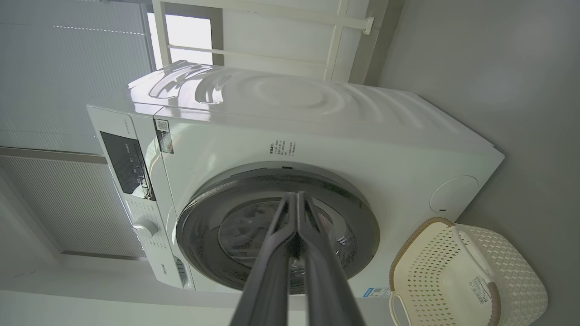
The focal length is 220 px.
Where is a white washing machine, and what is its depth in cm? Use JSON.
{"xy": [222, 136], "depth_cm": 40.5}
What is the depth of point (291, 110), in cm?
48.2
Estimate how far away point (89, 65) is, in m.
1.170
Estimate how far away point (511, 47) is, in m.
0.441
